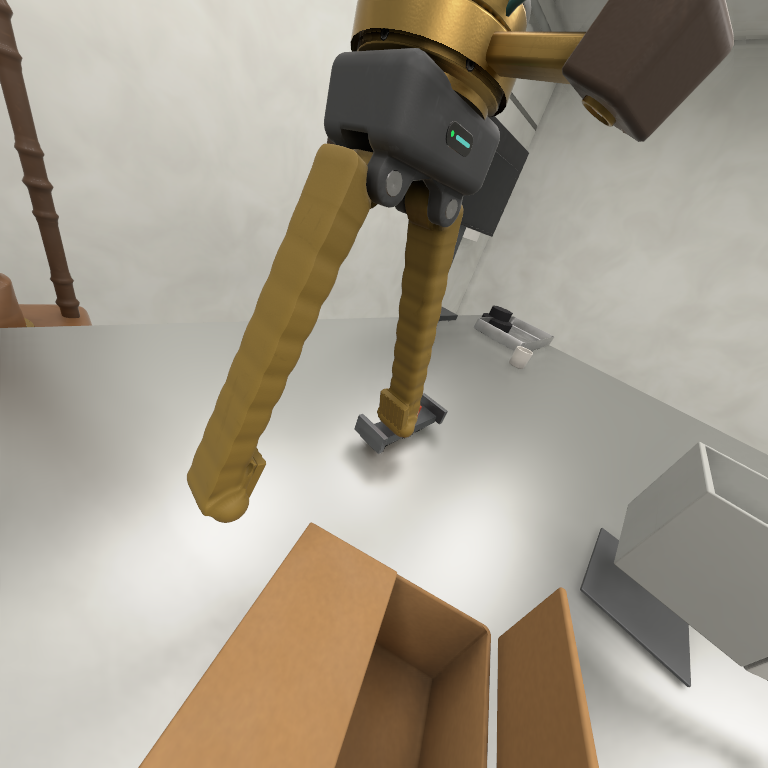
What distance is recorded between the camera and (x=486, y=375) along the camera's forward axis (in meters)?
1.076

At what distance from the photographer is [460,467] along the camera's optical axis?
61.1cm

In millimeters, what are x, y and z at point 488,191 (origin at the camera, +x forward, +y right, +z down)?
(1290, 458, -843)

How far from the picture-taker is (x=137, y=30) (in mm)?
1309

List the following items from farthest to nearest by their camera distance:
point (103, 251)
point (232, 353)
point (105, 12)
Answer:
point (103, 251)
point (105, 12)
point (232, 353)

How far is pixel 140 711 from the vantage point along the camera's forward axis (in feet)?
0.793

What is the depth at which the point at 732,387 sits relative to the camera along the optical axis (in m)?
2.787

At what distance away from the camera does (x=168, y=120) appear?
59.71 inches

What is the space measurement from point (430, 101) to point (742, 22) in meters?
4.433

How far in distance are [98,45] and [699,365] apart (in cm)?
481.3

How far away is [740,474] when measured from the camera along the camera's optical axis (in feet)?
1.416

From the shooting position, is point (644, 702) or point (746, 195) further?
point (746, 195)

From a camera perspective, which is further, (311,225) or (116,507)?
(116,507)

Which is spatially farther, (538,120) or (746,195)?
(538,120)

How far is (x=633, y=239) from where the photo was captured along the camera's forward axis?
3.080 m

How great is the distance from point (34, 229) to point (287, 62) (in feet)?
5.270

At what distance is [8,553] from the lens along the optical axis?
29.8cm

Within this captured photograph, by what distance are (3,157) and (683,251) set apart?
480.5cm

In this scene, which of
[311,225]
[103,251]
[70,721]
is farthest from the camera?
[103,251]

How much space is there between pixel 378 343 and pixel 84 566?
2.776 feet

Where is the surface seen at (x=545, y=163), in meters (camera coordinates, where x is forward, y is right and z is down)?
(3.489, 1.912, -2.610)

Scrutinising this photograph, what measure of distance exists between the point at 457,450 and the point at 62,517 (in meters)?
0.619

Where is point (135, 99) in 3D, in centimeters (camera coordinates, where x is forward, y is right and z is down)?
(141.0, -118.8, -136.1)
